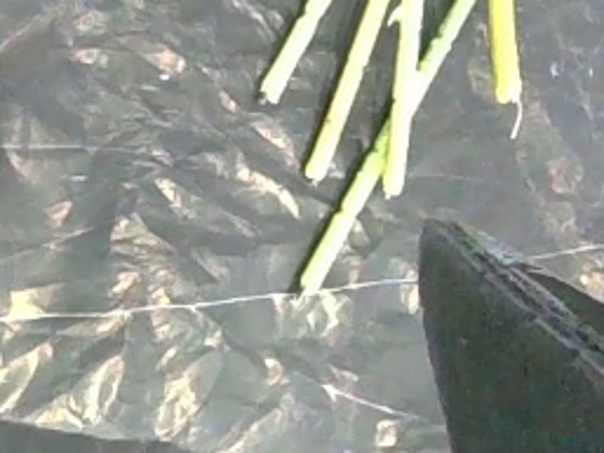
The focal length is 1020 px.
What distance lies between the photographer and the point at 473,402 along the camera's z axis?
13.3 centimetres

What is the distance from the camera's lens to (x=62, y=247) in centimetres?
22.5

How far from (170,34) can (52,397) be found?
0.088m

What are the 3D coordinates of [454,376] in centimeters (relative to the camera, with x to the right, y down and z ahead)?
(1.9, 1.9, 13.9)

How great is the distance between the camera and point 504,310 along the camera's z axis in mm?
122

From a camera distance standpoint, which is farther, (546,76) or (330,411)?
(546,76)

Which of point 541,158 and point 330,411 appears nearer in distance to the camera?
point 330,411

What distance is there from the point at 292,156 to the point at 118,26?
0.055 m

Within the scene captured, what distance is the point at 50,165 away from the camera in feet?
0.729

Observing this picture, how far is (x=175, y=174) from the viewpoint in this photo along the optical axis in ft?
0.783

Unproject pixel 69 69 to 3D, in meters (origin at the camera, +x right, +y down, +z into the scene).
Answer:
(-0.052, -0.035, 0.222)

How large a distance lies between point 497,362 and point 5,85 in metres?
0.133

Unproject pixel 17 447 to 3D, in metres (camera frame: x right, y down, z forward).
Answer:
(-0.063, 0.049, 0.225)

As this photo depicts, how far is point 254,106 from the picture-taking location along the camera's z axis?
24.8 cm

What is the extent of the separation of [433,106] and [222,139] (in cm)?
6.3

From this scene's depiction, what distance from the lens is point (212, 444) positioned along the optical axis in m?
0.250

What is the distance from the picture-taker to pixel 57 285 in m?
0.226

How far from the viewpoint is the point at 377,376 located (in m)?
0.272

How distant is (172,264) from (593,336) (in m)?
0.147
